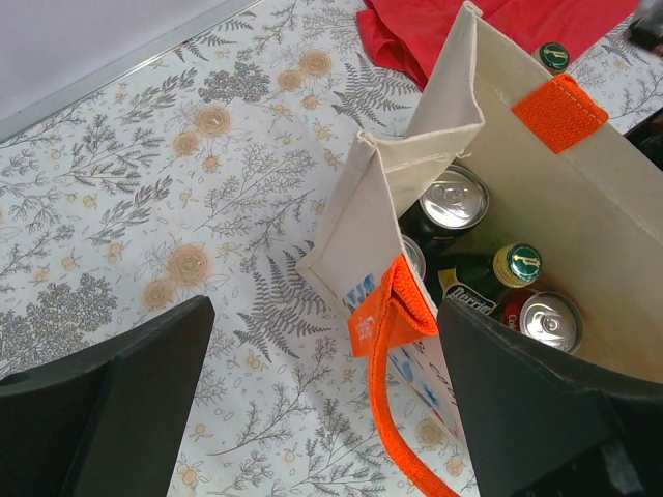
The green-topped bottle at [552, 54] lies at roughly 29.8 centimetres from the camera.
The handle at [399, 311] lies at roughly 18.2 centimetres from the camera.
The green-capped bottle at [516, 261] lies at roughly 25.3 centimetres from the camera.
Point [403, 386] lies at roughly 41.1 centimetres from the camera.
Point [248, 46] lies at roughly 49.7 centimetres from the camera.
